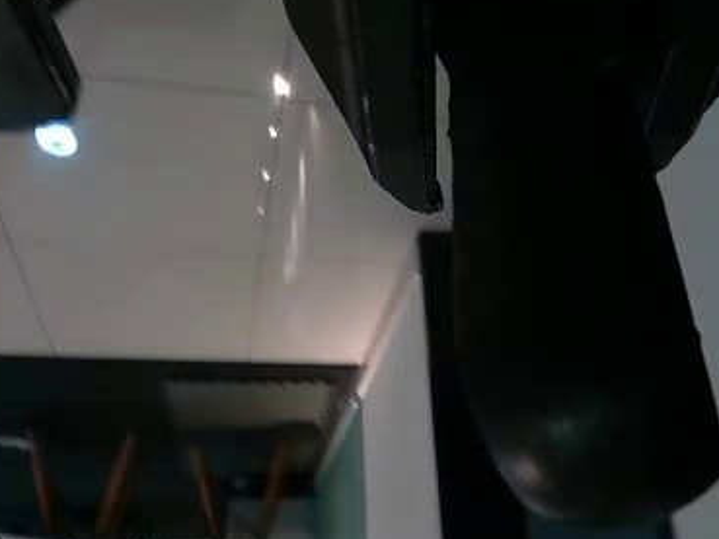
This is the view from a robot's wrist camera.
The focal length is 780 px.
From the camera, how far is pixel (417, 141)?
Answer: About 0.083 m
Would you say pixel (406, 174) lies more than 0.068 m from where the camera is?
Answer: Yes
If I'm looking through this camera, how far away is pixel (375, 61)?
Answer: About 0.073 m
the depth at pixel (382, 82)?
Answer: About 0.075 m
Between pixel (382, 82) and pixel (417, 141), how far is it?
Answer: About 0.010 m
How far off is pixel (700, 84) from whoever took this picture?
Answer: About 0.079 m
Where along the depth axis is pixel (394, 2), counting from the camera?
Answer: About 0.068 m
